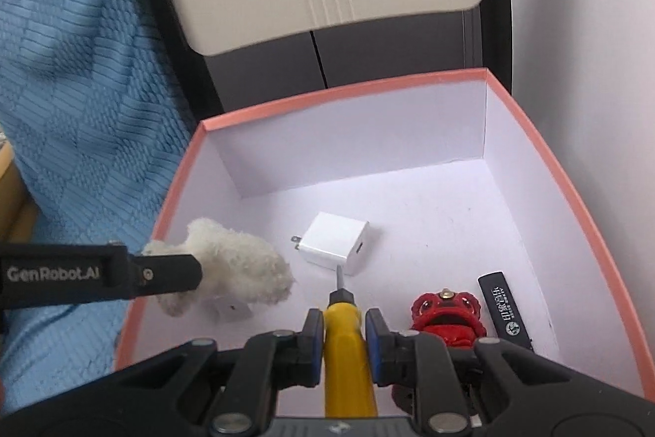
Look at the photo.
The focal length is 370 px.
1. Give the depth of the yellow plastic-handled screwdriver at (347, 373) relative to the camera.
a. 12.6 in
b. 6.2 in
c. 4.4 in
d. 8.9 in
c. 4.4 in
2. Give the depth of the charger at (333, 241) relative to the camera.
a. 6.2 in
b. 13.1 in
b. 13.1 in
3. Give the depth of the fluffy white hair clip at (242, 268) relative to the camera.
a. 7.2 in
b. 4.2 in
a. 7.2 in
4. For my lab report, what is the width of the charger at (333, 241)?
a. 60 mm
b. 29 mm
a. 60 mm
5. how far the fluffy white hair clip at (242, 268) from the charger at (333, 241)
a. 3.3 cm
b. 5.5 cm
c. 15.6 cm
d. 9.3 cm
c. 15.6 cm
